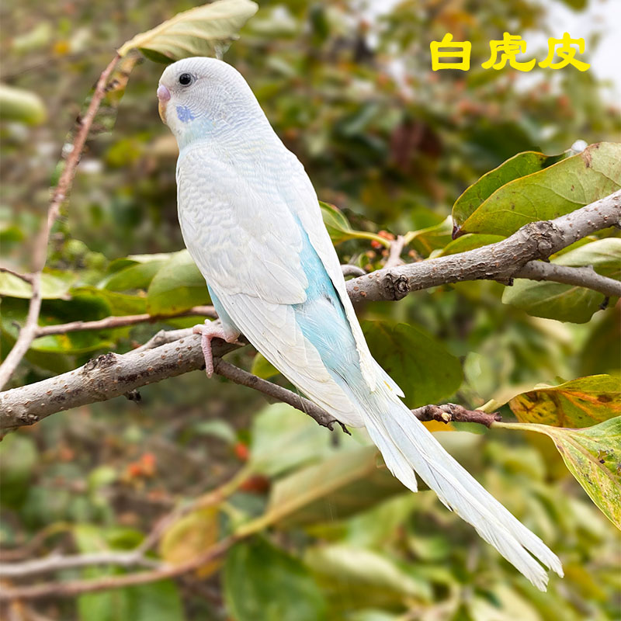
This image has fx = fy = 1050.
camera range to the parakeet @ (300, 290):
293 mm
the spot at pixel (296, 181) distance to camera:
314 mm
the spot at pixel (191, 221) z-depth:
315 mm
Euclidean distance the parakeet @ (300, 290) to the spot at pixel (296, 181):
40 mm
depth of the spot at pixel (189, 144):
335 mm
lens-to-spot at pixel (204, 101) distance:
330 mm
